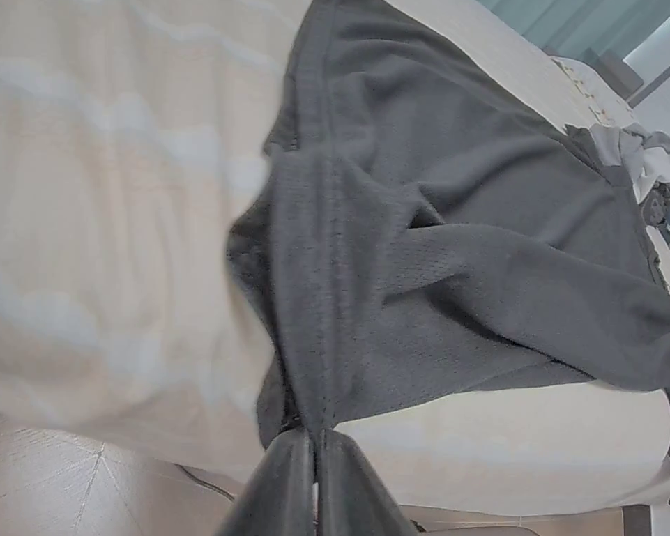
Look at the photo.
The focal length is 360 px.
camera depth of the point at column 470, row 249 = 6.2 inches
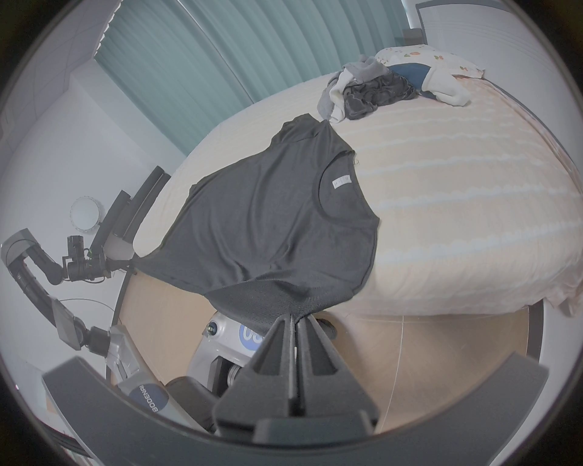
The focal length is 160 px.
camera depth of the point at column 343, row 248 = 7.7 inches
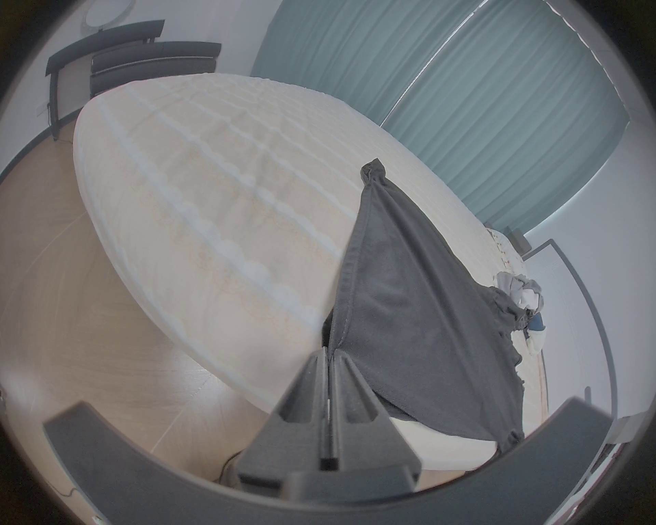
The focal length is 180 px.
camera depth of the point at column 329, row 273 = 6.5 inches
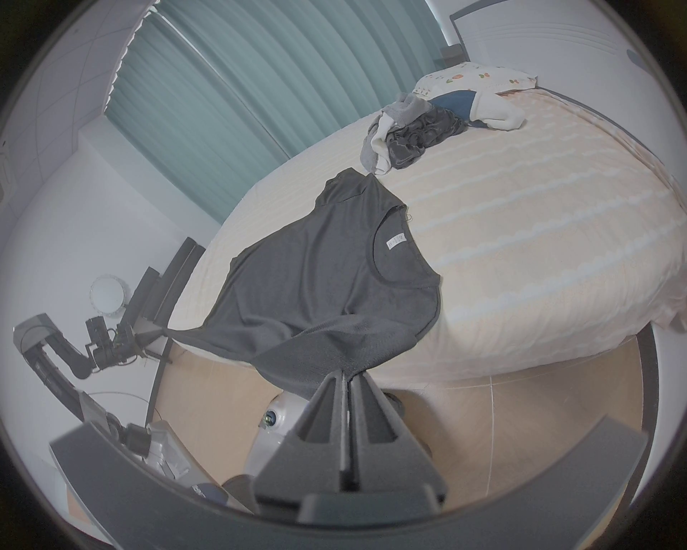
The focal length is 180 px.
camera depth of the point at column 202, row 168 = 64.7 inches
